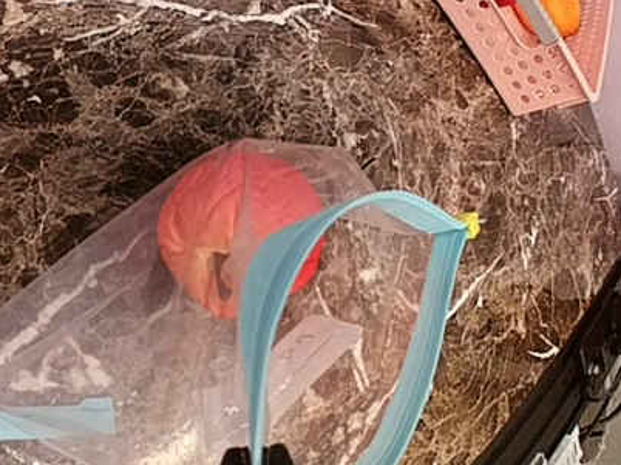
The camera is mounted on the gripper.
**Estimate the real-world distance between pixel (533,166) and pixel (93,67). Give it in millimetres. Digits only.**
383

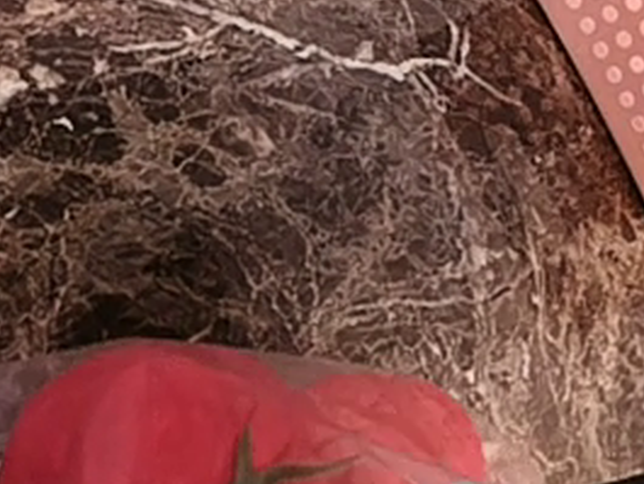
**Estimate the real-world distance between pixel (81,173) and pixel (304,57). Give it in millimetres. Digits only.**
109

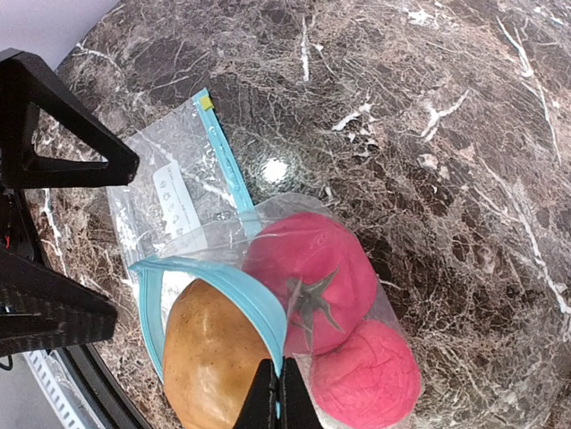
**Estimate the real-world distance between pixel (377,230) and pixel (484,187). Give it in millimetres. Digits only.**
95

